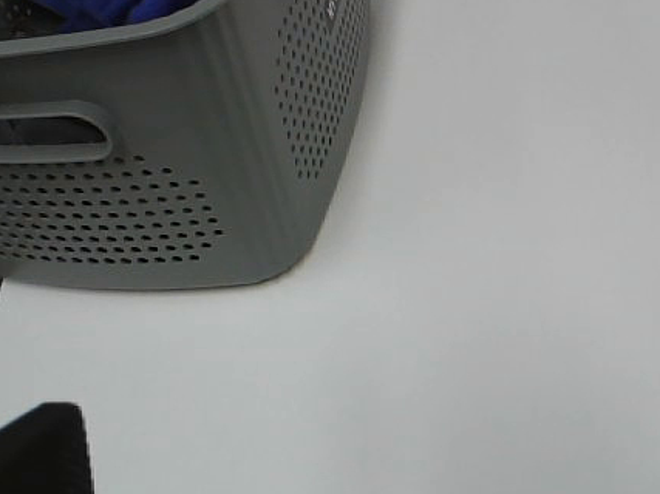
### Does the camera see pixel (623, 491) at a greater distance than pixel (558, 111)?
A) No
B) Yes
A

### Is pixel (141, 144) nearer the camera than pixel (648, 73), or is it the reverse?
A) pixel (648, 73)
B) pixel (141, 144)
B

### Range to pixel (343, 43)?
A) 89.0cm
B) 50.8cm
C) 29.0cm
D) 16.5cm
B

### Let me know the depth of pixel (589, 389).
A) 3.9cm
B) 8.3cm
C) 18.0cm
D) 38.7cm
D

